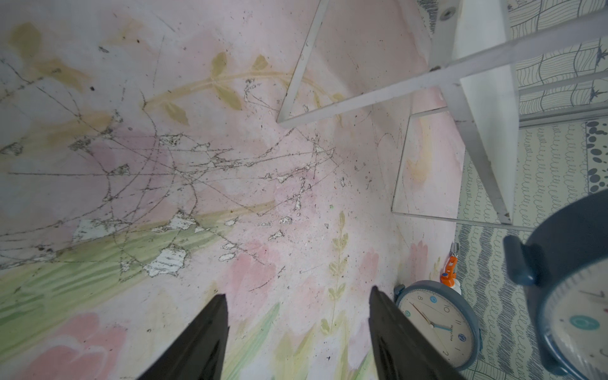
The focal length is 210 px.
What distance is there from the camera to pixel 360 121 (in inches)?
13.23

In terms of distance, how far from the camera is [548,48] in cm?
9.1

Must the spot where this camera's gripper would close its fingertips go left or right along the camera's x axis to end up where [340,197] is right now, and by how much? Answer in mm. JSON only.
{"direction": "right", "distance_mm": 58}

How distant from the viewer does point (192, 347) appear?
0.065m

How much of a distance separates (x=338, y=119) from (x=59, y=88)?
0.268 metres

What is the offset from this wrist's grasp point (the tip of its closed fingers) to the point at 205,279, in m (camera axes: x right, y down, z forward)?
(-0.083, 0.027, 0.093)

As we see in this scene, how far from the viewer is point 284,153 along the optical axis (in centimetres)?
24.2

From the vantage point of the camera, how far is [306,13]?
262 mm

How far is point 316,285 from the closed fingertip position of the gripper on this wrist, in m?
0.196

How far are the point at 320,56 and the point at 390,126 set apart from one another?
0.631 ft

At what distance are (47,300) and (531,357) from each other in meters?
0.897

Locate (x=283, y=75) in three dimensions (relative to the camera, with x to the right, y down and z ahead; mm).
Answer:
(-18, -116, 241)

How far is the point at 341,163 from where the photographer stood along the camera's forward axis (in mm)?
307

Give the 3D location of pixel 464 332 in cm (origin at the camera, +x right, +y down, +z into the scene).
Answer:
(25.7, 21.7, 33.2)

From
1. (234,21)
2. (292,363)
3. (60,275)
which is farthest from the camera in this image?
(292,363)

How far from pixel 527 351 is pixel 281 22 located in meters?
0.871

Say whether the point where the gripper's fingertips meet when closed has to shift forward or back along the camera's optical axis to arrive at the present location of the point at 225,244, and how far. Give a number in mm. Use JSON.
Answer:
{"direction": "forward", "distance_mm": 104}

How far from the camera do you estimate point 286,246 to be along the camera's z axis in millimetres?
244

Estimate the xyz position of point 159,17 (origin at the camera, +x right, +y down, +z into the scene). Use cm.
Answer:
(-10.8, -12.1, 16.5)

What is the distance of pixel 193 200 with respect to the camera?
18.1 cm

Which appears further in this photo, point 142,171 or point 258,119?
point 258,119

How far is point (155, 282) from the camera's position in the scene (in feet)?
0.539

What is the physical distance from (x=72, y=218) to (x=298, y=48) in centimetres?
25.3

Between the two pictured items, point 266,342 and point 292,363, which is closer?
point 266,342

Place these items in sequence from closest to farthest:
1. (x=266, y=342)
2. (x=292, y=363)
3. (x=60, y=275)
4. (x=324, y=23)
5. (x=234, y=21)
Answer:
1. (x=60, y=275)
2. (x=234, y=21)
3. (x=266, y=342)
4. (x=292, y=363)
5. (x=324, y=23)

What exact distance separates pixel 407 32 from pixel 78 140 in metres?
0.548

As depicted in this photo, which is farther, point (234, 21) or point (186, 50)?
point (234, 21)
